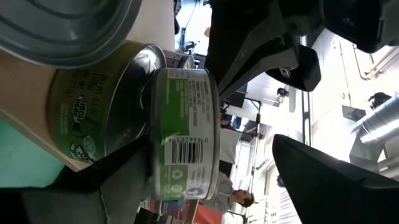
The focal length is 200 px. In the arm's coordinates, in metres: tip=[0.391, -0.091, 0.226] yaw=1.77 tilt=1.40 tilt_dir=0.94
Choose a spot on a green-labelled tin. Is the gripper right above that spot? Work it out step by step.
Green-labelled tin: at (184, 134)
Where the gripper would land: (127, 122)
Gap right in the image ≈ -0.003 m
Gap up in the image ≈ 0.019 m (as if seen from straight overhead; perspective puts the point's pixel below the landing spot)
Image right, in the arm's axes = (cos(yaw), sin(yaw)) = (cos(1.77), sin(1.77)) = (-0.198, 0.980)
Image up, in the arm's axes = (-sin(yaw), cos(yaw)) = (-0.980, -0.198)
Move = gap right · image right + gap up · image up = -0.003 · (-0.198, 0.980) + 0.019 · (-0.980, -0.198) = (-0.018, -0.007) m
Goal = tip + move = (0.391, -0.091) + (-0.018, -0.007) = (0.373, -0.098) m
Length of the move = √((-0.018)² + (-0.007)²) = 0.019 m
Lined up (within 0.02 m)? 0.019 < 0.02, so yes
